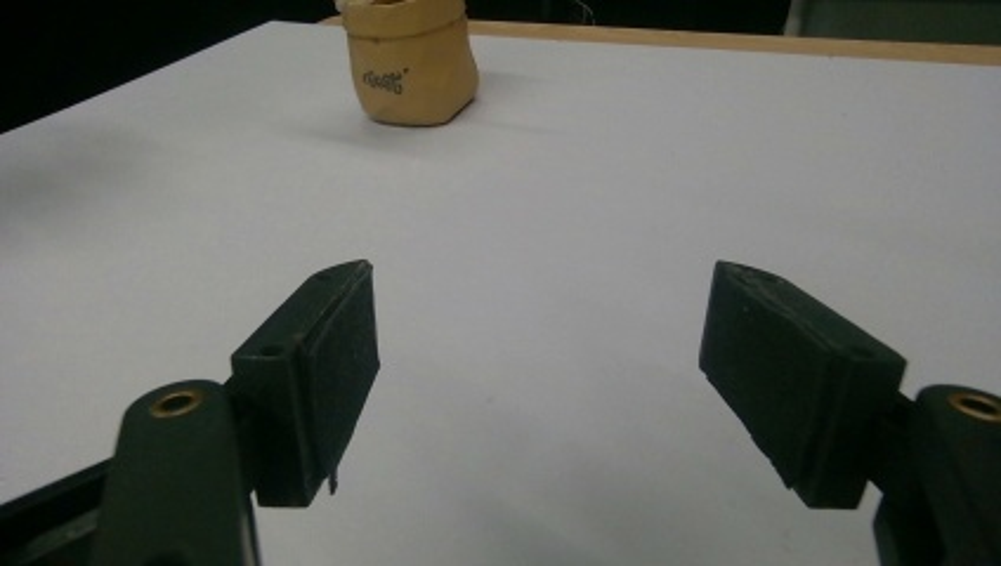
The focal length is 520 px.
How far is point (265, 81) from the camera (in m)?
0.46
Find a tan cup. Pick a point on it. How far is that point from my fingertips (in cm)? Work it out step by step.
Where the fingertips would meet: at (540, 312), depth ≈ 11.2 cm
Tan cup: at (414, 74), depth ≈ 31.2 cm
Forward = object depth − fingertip depth = 31.2 − 11.2 = 20.0 cm
Right of the fingertips ≈ -6.1 cm
Down from the fingertips ≈ -13.4 cm
Total distance = √(forward² + right² + down²) = √(20.0² + (-6.1)² + (-13.4)²) = 24.8 cm
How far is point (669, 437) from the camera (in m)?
0.15
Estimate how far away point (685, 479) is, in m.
0.14
